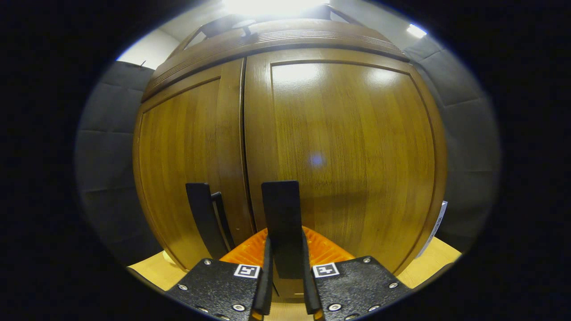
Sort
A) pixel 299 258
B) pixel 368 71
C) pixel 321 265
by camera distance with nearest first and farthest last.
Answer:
1. pixel 321 265
2. pixel 299 258
3. pixel 368 71

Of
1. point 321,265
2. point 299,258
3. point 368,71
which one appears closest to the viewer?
point 321,265

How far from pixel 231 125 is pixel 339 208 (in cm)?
16.8

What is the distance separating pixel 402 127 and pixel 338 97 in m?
0.10

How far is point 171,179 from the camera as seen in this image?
6.50 inches

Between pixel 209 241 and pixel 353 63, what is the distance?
1.037 ft

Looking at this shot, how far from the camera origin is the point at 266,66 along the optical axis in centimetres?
15.0

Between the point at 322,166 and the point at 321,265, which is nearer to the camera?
the point at 321,265

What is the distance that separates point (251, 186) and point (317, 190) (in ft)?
0.24

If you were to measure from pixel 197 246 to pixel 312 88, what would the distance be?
1.057 feet

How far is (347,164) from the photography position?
0.15 metres

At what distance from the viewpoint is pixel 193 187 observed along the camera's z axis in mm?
110

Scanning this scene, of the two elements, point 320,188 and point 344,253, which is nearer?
point 344,253

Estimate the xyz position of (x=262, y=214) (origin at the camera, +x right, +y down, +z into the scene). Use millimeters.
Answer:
(-27, 65, 153)

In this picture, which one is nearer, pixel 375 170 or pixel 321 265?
pixel 321 265

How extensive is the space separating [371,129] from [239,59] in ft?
0.71

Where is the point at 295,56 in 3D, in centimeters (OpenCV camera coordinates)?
(1.2, -17.1, 14.8)

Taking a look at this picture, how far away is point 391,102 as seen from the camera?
0.14m

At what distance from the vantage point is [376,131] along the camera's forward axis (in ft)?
0.47

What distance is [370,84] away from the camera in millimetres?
142

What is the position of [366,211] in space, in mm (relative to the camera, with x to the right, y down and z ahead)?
(99, 66, 149)

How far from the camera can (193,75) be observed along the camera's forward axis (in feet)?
0.51

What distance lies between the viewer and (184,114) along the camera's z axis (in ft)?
0.52
